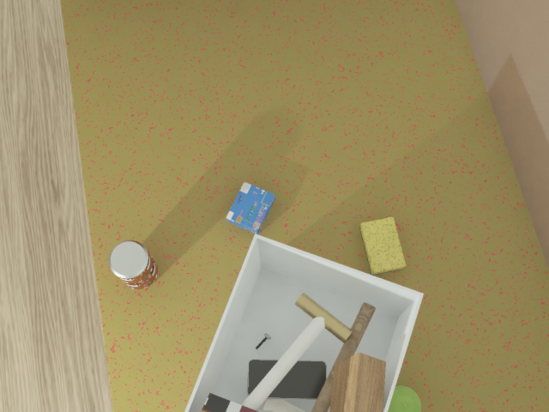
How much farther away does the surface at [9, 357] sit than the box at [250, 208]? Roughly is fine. about 63 cm
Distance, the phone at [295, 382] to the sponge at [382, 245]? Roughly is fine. about 32 cm
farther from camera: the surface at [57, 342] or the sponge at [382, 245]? the surface at [57, 342]
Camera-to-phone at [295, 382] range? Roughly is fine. about 124 cm
